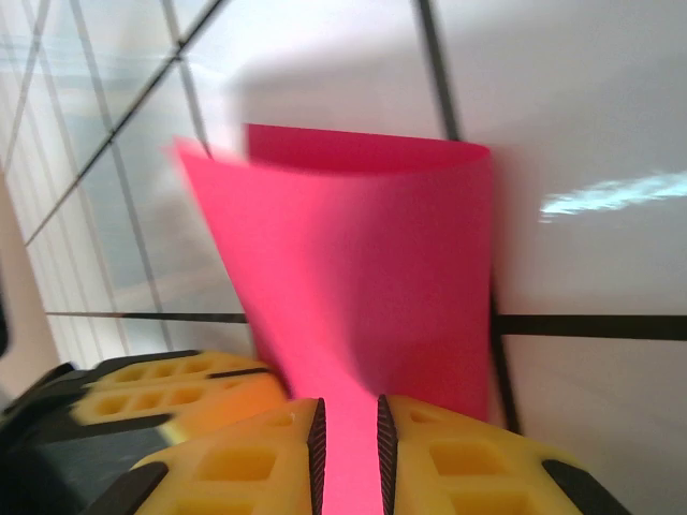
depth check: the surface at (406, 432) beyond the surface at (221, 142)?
nope
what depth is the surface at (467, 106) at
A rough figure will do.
78 mm
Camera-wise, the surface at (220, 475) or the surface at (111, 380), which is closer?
the surface at (220, 475)
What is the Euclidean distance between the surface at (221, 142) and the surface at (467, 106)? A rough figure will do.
93 mm
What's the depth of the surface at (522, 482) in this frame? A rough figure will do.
57 mm
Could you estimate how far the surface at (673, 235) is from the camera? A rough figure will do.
60 mm
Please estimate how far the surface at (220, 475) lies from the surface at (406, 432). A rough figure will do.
31 mm
